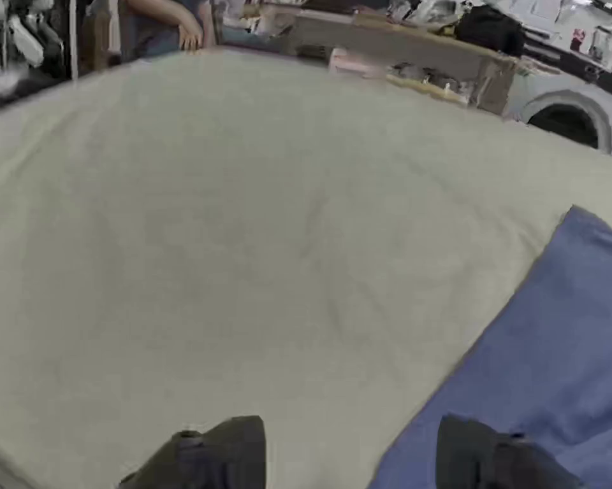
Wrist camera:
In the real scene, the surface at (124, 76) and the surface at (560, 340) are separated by 937 millimeters, point to point.
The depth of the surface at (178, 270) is 264 millimeters.
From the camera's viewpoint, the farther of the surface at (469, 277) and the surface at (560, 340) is the surface at (469, 277).
